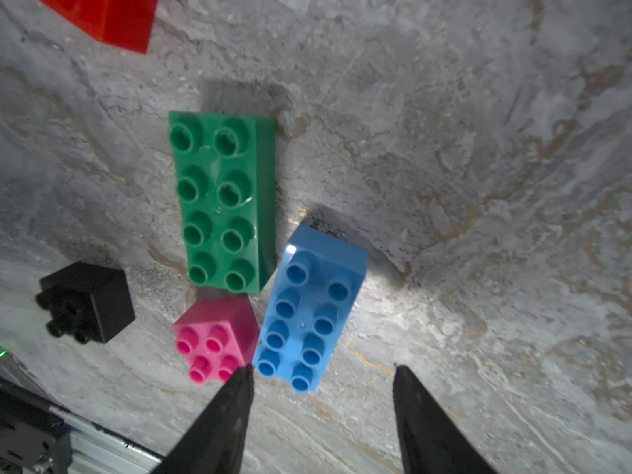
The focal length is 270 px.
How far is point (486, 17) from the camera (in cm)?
8.2
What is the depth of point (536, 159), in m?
0.09
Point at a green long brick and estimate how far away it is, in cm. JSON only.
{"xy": [223, 147], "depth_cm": 8.7}
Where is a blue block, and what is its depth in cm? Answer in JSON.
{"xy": [323, 265], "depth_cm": 9.8}
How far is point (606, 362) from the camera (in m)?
0.11
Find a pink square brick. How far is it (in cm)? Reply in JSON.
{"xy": [215, 331], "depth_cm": 11.7}
